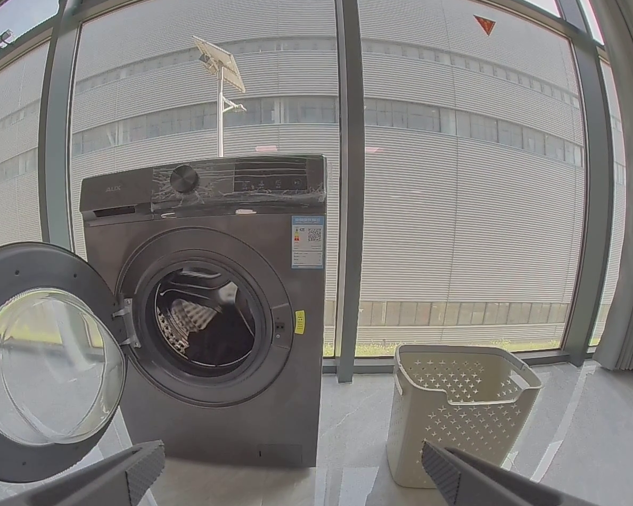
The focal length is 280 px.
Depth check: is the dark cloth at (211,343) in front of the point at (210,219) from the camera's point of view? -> no
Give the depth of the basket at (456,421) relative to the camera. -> About 541 mm.
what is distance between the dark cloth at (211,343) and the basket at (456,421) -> The distance is about 633 mm.
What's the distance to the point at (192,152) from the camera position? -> Approximately 1157 mm.
